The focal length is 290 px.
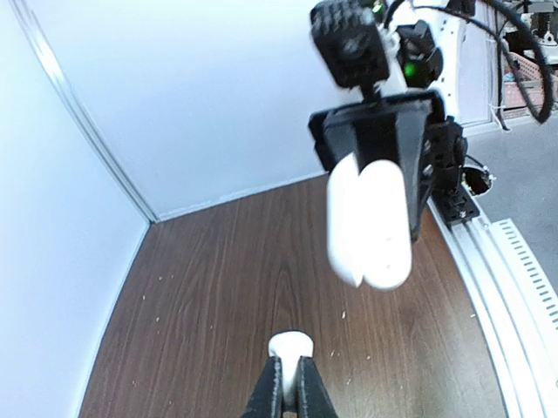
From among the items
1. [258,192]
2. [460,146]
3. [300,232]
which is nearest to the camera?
[460,146]

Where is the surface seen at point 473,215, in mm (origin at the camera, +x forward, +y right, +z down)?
(432, 320, -4)

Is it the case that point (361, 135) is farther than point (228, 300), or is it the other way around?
point (228, 300)

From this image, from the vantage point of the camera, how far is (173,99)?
0.621m

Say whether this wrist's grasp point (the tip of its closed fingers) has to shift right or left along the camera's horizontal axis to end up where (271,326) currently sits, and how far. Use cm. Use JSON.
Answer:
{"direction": "left", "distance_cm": 2.4}

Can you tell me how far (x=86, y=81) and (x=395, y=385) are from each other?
89.3 centimetres

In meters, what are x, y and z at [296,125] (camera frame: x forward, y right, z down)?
(0.658, 0.022, -0.214)

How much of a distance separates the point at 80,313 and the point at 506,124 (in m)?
1.110

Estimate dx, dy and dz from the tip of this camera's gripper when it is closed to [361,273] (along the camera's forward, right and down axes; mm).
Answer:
(36, 33, -27)

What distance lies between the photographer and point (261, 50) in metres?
0.548

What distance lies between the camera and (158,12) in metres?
0.483

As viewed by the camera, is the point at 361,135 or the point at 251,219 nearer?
the point at 361,135

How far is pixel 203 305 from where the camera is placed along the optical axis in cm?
50.6

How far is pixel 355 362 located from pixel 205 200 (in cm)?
60.2

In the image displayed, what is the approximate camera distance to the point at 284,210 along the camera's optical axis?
63.0 centimetres

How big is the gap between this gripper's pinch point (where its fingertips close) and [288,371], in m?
0.009

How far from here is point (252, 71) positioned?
0.578 metres

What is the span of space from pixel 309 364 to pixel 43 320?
24.31 inches

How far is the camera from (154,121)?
65.6cm

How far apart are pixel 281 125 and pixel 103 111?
473 mm

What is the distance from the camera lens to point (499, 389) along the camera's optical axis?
0.806 feet

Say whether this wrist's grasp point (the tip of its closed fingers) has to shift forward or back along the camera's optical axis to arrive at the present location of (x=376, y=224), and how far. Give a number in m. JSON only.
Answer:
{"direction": "forward", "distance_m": 0.046}

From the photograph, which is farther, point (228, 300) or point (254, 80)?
point (254, 80)

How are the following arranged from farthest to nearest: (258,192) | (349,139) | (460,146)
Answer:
(258,192), (460,146), (349,139)

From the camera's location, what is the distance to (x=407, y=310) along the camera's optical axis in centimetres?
37.3

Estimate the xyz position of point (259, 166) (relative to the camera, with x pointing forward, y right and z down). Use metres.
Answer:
(0.735, -0.069, -0.130)

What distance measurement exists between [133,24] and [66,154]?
352mm
